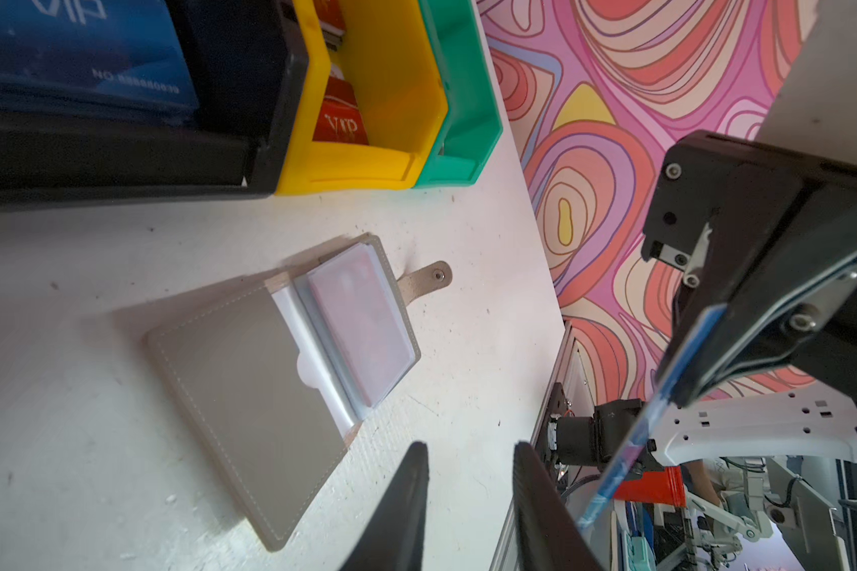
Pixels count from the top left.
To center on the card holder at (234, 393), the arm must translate left.
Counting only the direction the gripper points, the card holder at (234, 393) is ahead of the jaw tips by 5 cm.
